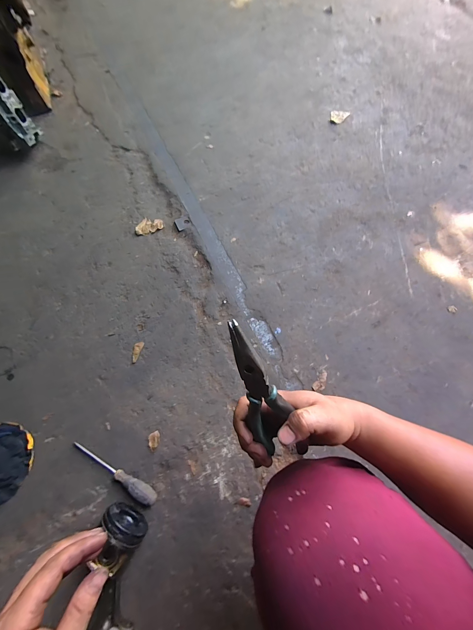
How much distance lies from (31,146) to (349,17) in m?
1.863

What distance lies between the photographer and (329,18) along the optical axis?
1472 millimetres

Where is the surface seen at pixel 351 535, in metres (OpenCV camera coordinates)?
(0.098, 0.188, 0.220)

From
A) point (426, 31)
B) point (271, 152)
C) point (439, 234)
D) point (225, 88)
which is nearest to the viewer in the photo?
point (439, 234)

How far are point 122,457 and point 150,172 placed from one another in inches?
37.27

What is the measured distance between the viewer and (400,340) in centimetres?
70.7

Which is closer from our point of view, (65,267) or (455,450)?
(455,450)

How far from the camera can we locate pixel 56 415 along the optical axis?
2.193 feet

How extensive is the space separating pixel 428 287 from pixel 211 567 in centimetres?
91.8

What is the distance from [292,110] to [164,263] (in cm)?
92.4

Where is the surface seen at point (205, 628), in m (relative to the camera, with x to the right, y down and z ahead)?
(-0.060, 0.600, 0.495)

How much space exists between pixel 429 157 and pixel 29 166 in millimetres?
1564

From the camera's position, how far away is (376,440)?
0.929 ft

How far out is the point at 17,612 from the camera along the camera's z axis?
0.668 feet

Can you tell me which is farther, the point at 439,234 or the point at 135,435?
the point at 439,234

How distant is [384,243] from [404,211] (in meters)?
0.177

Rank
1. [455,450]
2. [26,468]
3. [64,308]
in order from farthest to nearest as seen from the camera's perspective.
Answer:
[64,308] > [26,468] > [455,450]

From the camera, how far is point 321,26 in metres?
1.439

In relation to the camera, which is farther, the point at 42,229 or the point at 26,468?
the point at 42,229

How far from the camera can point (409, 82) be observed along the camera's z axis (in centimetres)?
124.7

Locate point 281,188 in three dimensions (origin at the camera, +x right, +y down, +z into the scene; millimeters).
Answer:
(164, -457, 934)

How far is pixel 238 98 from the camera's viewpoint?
1156 millimetres

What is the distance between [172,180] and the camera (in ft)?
3.096
